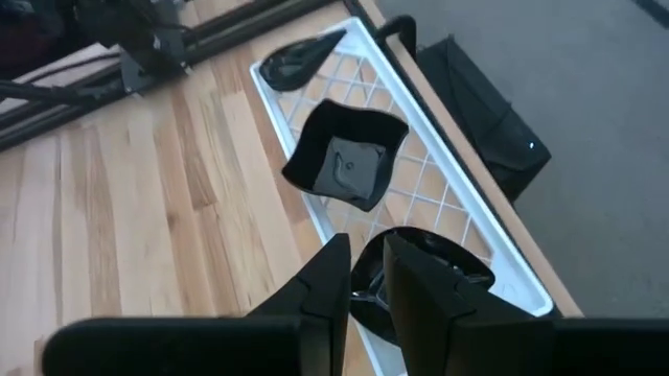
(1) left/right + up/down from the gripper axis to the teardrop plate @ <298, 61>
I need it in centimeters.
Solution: left: 5.0 cm and up: 5.7 cm
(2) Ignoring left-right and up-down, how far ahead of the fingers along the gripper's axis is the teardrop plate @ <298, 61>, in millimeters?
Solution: 293 mm
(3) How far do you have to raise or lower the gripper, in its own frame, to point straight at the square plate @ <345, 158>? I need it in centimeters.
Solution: down: 3.0 cm
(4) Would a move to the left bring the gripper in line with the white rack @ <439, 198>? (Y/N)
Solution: N
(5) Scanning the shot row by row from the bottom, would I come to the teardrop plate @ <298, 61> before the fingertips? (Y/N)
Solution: N
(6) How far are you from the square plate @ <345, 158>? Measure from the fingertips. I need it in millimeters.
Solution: 219 mm
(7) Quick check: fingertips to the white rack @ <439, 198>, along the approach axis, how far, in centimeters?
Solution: 19.0 cm
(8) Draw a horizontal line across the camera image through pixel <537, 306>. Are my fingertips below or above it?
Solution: above
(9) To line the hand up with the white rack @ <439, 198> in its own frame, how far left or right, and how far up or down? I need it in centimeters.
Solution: right: 8.4 cm and down: 6.1 cm
